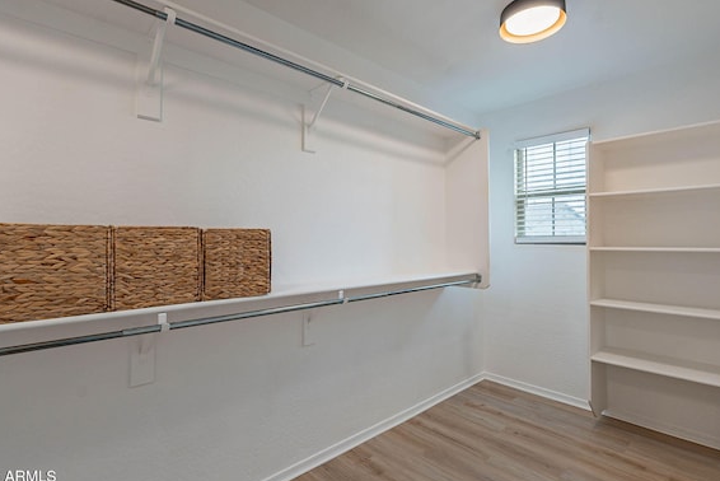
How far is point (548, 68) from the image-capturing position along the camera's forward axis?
2.52 metres

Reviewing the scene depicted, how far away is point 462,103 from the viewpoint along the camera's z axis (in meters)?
3.22

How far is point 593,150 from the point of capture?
2.56m

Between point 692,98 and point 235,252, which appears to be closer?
point 235,252

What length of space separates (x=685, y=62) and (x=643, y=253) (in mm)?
1279

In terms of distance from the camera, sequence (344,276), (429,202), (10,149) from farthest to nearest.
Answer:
(429,202), (344,276), (10,149)

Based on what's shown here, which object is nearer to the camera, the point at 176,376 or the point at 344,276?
the point at 176,376

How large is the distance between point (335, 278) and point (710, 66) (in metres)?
2.72

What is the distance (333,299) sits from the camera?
1931 millimetres

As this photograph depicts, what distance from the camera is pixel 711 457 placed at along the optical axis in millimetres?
2206

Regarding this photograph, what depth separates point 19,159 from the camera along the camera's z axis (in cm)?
139

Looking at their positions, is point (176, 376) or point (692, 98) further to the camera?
point (692, 98)

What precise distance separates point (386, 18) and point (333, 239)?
1251 millimetres

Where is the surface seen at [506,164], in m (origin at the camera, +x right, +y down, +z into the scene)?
(1.31, -0.67, 3.30)

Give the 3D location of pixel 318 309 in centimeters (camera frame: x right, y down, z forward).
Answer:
(-23, 40, 220)

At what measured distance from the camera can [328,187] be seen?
2.28m

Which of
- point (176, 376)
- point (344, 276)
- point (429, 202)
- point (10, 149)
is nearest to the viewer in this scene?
point (10, 149)

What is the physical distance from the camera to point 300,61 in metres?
1.78

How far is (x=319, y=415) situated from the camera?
2.23 m

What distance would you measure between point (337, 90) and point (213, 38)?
2.59ft

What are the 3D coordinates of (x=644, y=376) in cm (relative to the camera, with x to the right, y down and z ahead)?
(197, 94, 259)

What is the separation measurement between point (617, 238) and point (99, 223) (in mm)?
3076

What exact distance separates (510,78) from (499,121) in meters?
0.69
